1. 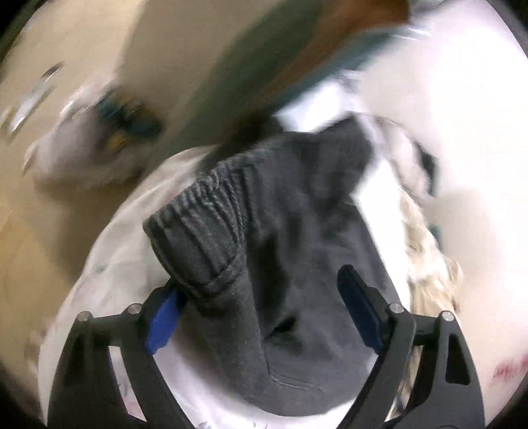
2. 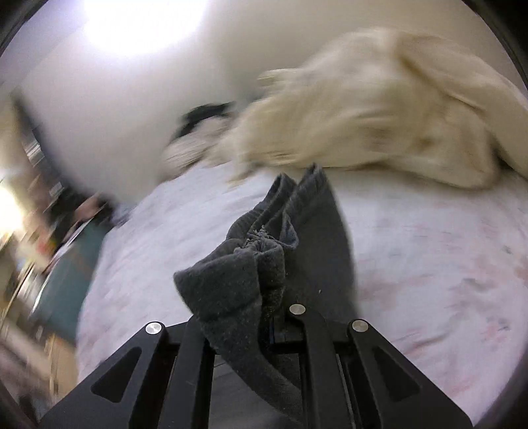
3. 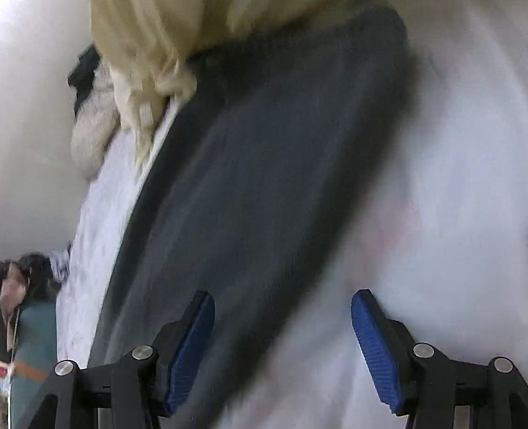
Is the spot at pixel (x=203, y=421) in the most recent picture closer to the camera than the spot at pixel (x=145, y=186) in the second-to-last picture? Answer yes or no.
yes
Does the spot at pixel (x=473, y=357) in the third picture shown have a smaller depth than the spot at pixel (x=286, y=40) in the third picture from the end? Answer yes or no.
yes
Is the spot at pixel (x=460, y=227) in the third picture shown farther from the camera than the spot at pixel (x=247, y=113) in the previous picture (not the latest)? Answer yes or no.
no
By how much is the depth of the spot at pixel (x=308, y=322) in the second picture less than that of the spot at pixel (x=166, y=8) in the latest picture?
83 millimeters
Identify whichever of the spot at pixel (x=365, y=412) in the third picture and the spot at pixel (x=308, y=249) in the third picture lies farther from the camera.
the spot at pixel (x=308, y=249) in the third picture
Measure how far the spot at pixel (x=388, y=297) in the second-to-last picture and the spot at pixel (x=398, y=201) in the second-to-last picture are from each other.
203 millimeters
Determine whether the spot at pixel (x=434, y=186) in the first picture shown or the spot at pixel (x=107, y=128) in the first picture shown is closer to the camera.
the spot at pixel (x=107, y=128) in the first picture shown
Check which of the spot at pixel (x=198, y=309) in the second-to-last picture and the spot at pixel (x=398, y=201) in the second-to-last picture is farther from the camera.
the spot at pixel (x=398, y=201) in the second-to-last picture
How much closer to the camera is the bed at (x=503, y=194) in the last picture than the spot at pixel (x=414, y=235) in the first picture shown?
792 millimeters
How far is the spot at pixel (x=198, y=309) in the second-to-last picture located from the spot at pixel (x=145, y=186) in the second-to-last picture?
1669 millimeters
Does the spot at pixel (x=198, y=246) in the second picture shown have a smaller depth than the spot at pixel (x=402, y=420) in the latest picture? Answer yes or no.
no
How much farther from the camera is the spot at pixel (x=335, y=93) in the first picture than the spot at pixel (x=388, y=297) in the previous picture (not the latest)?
332 millimeters
